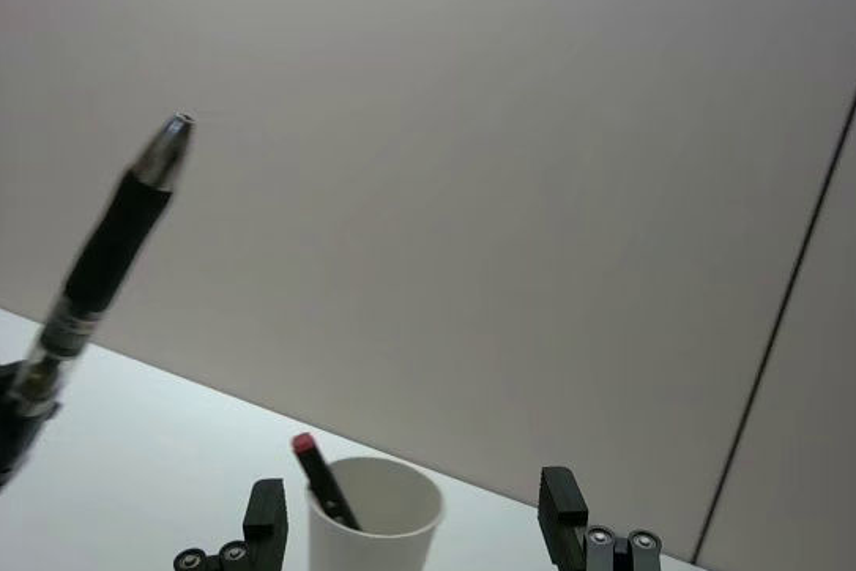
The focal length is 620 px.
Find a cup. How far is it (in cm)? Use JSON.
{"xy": [363, 570], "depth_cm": 35.8}
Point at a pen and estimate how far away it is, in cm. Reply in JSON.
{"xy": [325, 486], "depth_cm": 37.6}
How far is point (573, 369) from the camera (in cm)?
55.8
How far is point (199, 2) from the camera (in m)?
0.607
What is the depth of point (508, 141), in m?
0.536
